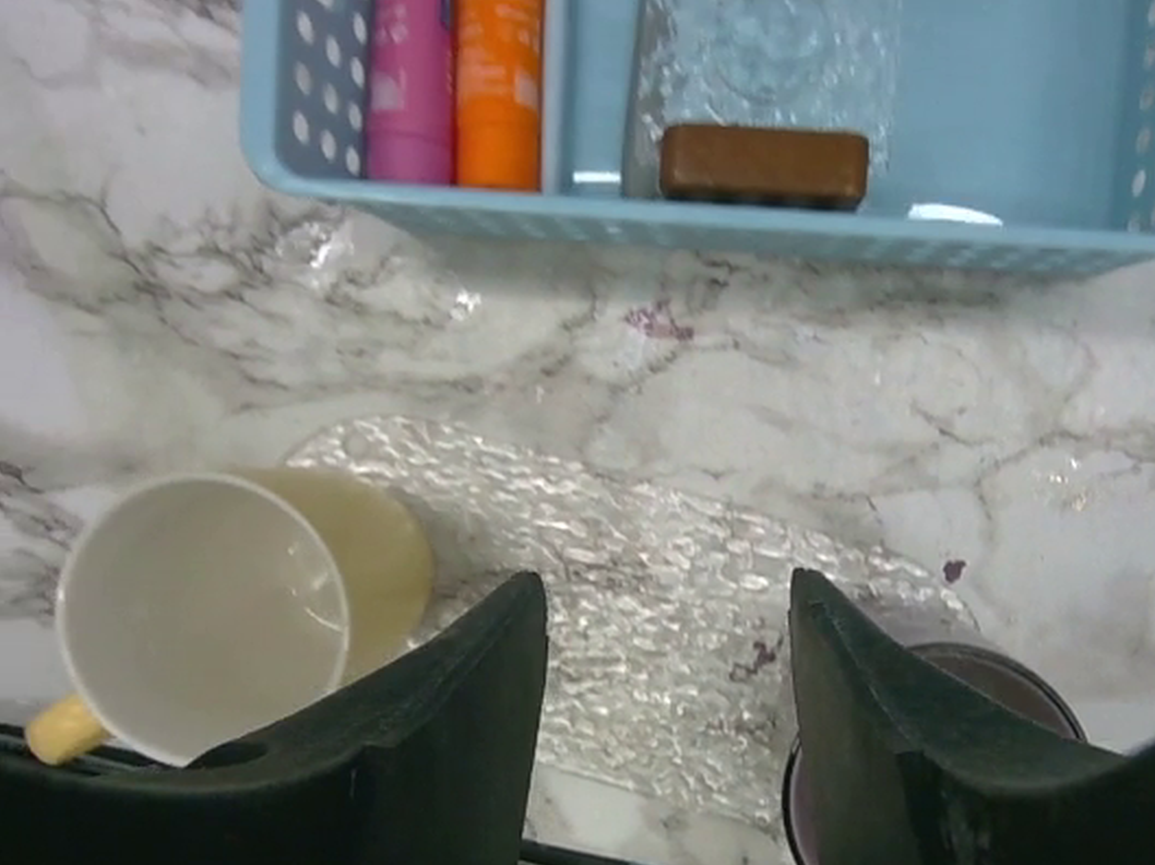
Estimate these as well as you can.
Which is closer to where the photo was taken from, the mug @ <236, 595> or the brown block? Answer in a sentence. The closer one is the brown block.
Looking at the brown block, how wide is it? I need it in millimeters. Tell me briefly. About 20 millimeters, judging by the image.
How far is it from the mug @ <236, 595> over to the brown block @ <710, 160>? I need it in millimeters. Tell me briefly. About 214 millimeters apart.
